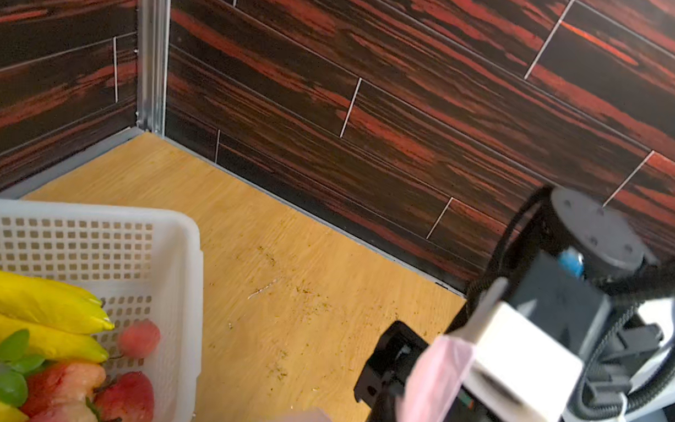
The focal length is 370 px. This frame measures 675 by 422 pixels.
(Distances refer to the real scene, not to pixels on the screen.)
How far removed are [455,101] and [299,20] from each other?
0.269 metres

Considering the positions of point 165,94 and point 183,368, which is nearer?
point 183,368

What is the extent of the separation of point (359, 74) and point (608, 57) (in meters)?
0.358

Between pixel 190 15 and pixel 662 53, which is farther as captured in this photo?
pixel 190 15

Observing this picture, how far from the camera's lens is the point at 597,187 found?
54.1cm

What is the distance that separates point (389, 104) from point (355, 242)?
0.248m

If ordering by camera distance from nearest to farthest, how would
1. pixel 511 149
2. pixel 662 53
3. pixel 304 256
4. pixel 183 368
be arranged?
pixel 183 368 < pixel 662 53 < pixel 511 149 < pixel 304 256

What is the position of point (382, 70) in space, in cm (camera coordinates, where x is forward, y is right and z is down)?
(57.1, 7.4, -20.5)

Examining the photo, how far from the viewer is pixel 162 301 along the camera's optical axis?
19.95 inches

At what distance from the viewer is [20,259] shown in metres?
0.472

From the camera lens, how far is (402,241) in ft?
2.403

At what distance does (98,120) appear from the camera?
27.13 inches

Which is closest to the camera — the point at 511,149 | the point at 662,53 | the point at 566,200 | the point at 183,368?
the point at 566,200

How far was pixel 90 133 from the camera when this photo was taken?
68.8 cm

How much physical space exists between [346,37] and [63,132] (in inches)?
17.88

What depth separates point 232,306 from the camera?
55.1 centimetres

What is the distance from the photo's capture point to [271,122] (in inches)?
27.55

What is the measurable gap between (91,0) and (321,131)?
35.5 centimetres

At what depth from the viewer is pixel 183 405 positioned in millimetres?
356

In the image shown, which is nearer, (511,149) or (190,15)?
(511,149)

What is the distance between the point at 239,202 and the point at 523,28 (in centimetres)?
52.3

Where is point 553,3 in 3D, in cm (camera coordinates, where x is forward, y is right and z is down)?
(44.1, 28.3, -25.5)

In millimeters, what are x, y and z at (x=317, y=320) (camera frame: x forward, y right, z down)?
(572, -25, 153)
